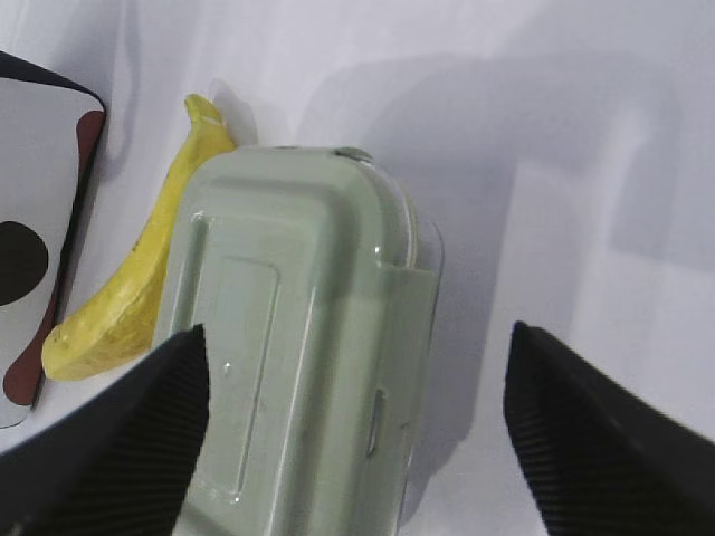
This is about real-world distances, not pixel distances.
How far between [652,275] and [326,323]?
93mm

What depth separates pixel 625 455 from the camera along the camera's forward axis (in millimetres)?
73

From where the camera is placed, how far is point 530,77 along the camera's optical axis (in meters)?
0.19

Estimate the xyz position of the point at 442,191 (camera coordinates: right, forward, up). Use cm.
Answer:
(3.1, 20.3, 2.1)

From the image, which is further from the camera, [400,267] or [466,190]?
[466,190]

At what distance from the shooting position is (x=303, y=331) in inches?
6.04

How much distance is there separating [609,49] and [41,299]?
0.35m

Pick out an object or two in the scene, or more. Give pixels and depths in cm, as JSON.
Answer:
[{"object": "banana", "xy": [145, 279], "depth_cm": 25.3}, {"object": "lunch box", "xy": [302, 335], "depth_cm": 15.4}]

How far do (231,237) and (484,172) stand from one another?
0.09m

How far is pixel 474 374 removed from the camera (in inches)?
7.30

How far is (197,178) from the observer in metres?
0.20

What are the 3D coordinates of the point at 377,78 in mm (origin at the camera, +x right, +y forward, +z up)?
(7, 230, 71)

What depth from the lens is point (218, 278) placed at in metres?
0.18

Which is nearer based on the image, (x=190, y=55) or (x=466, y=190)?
(x=466, y=190)

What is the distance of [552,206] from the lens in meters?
0.18

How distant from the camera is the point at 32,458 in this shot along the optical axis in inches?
2.83

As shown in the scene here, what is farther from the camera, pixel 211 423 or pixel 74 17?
pixel 74 17

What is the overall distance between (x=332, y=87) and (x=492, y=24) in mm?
77
